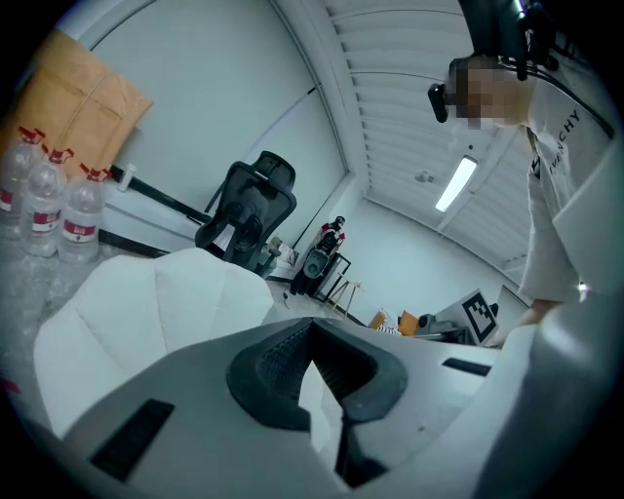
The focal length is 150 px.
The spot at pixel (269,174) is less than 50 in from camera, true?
Yes
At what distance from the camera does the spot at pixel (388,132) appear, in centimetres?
175.3 cm
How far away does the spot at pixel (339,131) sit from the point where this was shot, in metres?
1.947 m
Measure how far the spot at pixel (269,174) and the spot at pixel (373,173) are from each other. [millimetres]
2934 mm
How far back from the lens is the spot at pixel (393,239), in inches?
121.7 in
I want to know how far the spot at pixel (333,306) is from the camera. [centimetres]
277.8 cm
